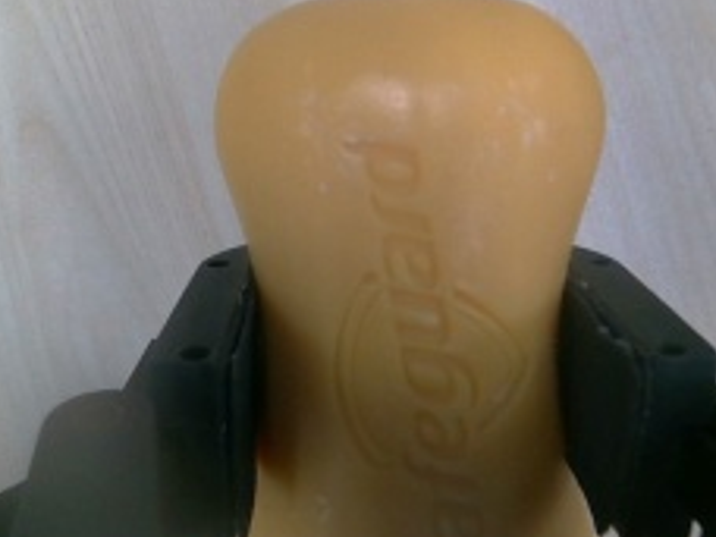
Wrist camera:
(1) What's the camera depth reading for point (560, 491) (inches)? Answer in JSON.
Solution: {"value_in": 3.3}
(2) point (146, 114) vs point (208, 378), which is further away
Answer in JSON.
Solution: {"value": "point (146, 114)"}
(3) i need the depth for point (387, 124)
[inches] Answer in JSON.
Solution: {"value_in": 2.6}
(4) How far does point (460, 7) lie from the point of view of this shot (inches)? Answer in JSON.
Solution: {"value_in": 2.8}
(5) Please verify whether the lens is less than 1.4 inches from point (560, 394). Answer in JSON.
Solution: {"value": false}
